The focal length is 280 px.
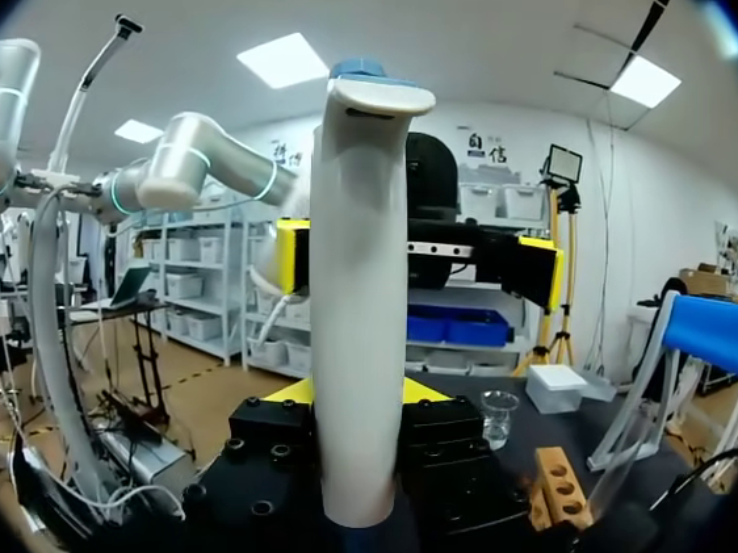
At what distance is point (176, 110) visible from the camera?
2130 mm

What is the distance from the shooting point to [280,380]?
7.087 ft

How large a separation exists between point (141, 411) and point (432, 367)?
2.060 meters

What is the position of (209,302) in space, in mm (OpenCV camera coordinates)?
(-1682, 280, 2579)

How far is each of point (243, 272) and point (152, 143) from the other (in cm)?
302.5

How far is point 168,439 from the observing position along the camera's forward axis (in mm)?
1058

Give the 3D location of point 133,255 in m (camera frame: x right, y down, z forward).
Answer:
(-3.380, -0.300, 2.912)

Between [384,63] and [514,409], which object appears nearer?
[514,409]

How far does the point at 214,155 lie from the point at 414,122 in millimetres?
2322

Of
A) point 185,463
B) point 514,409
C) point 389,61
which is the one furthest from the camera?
point 389,61

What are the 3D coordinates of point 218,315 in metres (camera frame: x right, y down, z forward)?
(-1.667, 0.441, 2.743)

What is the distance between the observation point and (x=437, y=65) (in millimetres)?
1692

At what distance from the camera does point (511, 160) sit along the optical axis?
2.082 m

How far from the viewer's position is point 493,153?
212.2 centimetres

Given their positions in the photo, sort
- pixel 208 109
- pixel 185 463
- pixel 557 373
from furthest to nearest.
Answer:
pixel 208 109, pixel 185 463, pixel 557 373

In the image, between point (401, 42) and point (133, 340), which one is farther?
point (133, 340)

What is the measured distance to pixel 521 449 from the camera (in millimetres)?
331

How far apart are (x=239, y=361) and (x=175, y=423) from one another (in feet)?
3.948

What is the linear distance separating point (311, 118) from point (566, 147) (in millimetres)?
2610

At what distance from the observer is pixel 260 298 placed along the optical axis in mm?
2278

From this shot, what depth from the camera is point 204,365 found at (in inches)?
85.85

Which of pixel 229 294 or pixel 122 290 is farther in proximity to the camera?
pixel 229 294

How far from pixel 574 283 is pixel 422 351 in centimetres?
149.8
